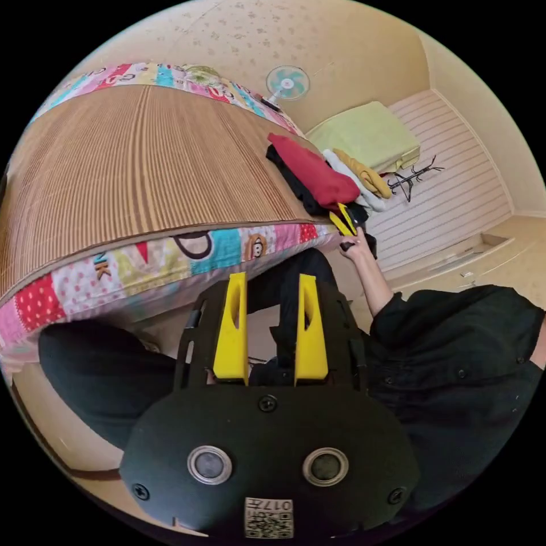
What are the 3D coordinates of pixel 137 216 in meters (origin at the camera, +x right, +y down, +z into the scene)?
(-0.210, -0.088, 0.190)

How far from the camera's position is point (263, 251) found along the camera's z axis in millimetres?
397

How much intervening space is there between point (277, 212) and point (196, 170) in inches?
9.25

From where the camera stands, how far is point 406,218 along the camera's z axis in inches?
71.40

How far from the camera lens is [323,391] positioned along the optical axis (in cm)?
4.8

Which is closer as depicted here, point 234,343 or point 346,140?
point 234,343

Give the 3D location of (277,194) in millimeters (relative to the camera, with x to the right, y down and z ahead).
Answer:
(12, -241, 465)

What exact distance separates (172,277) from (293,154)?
21.08 inches

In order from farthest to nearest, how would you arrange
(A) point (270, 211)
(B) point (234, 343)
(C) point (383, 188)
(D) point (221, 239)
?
(C) point (383, 188), (A) point (270, 211), (D) point (221, 239), (B) point (234, 343)

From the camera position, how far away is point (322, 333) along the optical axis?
7.7 cm

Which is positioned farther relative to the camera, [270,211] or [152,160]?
[270,211]

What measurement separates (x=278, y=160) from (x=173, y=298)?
579 mm

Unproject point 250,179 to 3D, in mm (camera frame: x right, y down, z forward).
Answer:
(-64, -264, 409)

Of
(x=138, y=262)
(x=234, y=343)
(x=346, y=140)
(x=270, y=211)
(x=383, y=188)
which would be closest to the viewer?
(x=234, y=343)

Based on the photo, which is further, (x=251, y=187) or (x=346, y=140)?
(x=346, y=140)

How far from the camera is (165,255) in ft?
0.704

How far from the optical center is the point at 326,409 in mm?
42

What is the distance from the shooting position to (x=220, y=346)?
0.228 ft

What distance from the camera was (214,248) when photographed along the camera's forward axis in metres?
0.280

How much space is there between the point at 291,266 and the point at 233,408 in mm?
526

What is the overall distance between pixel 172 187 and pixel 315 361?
33.9cm

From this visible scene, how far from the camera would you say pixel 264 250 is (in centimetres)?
39.8

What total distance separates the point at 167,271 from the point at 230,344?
0.699 feet
